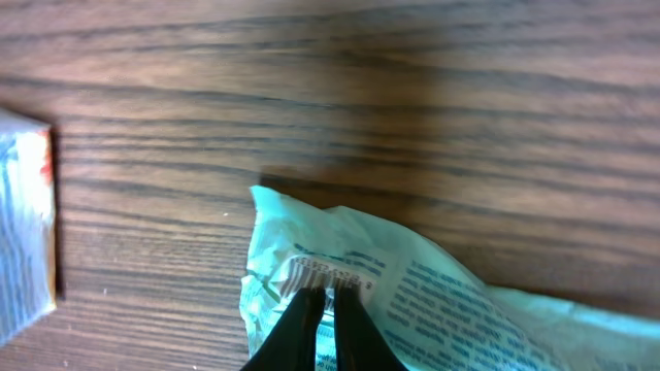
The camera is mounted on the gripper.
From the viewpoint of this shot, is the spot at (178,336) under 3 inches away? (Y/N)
N
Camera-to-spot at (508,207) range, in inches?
roughly 3.7 inches
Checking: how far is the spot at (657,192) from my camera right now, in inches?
roughly 3.4 inches
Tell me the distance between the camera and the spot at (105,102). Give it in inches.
roughly 3.8 inches
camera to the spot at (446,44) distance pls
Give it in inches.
roughly 3.2 inches
